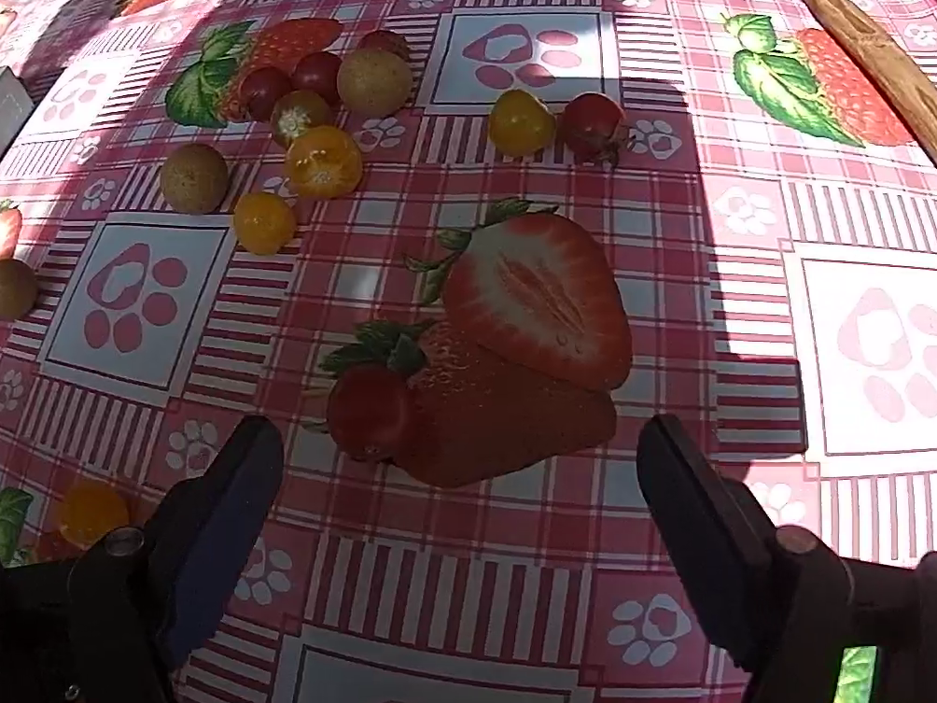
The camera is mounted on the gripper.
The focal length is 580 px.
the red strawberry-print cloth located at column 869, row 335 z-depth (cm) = 14
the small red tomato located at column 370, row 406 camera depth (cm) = 13
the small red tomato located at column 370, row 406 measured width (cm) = 2
